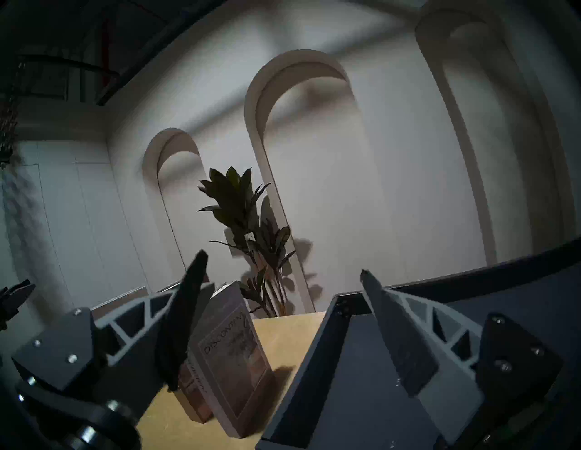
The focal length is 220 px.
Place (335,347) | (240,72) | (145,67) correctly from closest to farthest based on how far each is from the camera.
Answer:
(335,347) < (240,72) < (145,67)

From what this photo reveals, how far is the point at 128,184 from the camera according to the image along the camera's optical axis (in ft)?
7.05

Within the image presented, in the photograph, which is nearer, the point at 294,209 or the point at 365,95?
the point at 365,95

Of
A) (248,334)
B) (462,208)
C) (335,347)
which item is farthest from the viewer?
(462,208)

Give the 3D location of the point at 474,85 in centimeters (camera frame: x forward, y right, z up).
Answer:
(119.9, 127.2, 95.5)

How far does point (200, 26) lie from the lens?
64.02 inches

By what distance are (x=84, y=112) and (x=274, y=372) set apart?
304.5cm

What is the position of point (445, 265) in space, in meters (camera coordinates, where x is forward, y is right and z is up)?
(1.294, 0.998, -0.254)

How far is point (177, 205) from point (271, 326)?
1.93 meters

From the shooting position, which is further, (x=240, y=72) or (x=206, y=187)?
(x=240, y=72)

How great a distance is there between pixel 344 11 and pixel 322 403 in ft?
6.53

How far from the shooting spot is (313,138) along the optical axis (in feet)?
5.43

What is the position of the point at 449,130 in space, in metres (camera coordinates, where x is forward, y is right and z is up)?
(1.172, 0.961, 0.565)

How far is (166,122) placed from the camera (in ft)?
6.17

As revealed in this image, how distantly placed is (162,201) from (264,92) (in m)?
1.51

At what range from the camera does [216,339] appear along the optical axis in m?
0.35

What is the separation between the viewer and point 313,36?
4.422 ft

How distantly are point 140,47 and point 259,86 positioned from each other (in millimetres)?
3583

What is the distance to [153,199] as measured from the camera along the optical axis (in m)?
2.16

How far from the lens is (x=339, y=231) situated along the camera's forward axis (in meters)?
1.70

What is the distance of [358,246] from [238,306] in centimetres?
138.8

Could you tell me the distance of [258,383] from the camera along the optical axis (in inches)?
16.18

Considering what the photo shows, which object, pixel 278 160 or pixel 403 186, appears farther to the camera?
pixel 278 160
